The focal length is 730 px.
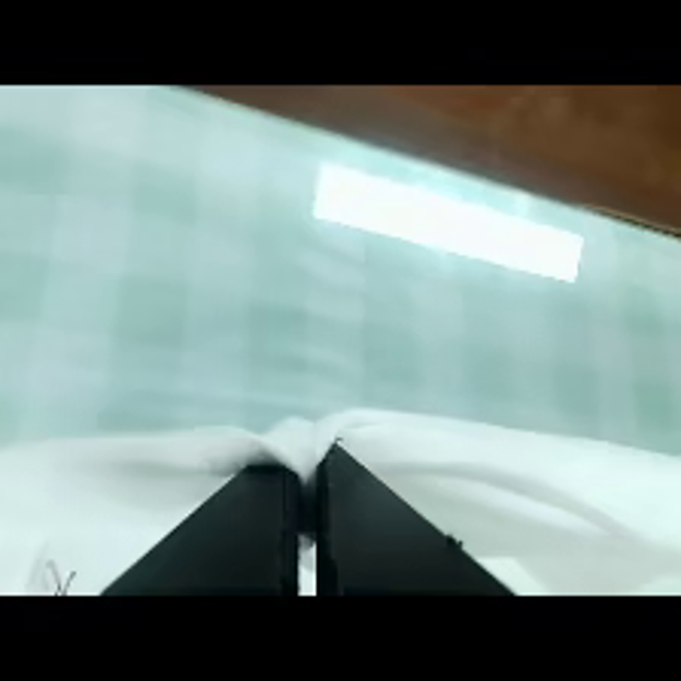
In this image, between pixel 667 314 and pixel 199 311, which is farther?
pixel 667 314

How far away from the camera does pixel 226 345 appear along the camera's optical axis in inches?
16.59

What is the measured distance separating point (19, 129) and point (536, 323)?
360 millimetres

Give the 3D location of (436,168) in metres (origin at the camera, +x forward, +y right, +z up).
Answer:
(0.533, 0.087, 0.134)

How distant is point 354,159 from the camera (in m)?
0.506

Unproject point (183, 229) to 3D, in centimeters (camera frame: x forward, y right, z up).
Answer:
(43.6, -8.0, 7.3)

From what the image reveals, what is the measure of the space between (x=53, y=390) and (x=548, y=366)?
0.332m

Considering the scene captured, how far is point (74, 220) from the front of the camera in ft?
1.338

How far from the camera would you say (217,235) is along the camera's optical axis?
0.444 m

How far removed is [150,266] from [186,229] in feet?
0.114

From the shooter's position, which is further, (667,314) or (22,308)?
(667,314)

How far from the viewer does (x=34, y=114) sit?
0.417m

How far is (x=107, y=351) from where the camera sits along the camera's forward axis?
0.392 metres

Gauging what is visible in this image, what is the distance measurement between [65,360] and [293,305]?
0.455ft

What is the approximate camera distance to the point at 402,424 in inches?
17.61

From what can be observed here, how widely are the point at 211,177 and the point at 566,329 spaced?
27.6 centimetres

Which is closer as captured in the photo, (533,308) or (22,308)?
(22,308)

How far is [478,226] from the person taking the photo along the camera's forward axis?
1.748 ft

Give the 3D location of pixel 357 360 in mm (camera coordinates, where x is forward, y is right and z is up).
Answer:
(454, 25, -5)

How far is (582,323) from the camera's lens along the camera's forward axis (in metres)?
0.542

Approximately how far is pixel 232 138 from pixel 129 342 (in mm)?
161
